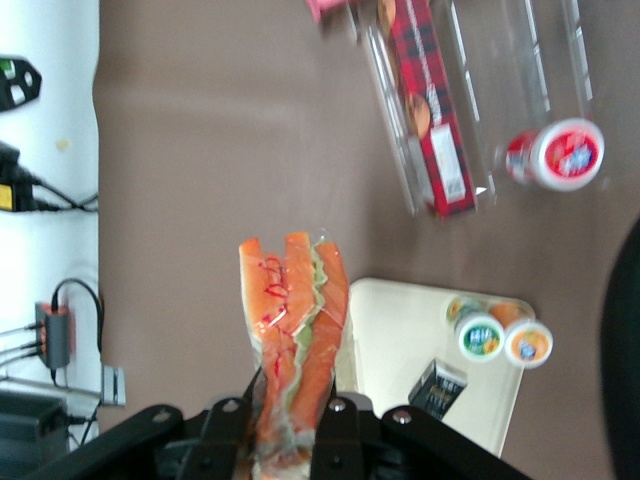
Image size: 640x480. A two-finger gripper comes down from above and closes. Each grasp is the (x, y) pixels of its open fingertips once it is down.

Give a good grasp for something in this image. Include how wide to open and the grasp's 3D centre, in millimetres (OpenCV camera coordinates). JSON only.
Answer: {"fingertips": [[549, 198], [557, 111]], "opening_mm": 80, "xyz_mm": [214, -79, 357]}

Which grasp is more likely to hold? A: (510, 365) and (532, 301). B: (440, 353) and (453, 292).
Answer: A

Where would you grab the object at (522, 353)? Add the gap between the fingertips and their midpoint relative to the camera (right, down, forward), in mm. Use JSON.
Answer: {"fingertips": [[502, 355], [539, 313]], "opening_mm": 70, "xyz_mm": [249, 120, 485]}

